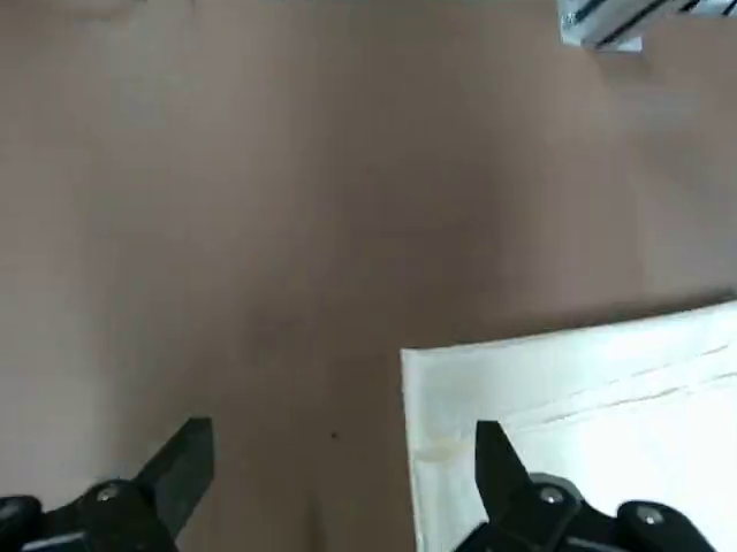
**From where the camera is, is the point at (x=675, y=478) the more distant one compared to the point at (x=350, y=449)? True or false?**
true

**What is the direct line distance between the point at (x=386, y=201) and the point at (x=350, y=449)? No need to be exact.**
0.16 metres

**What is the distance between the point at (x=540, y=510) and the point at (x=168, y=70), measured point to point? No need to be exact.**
0.30 metres

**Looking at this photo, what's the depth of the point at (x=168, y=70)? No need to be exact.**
0.27 metres

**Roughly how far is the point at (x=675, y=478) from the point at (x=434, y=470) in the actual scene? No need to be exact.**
0.19 metres

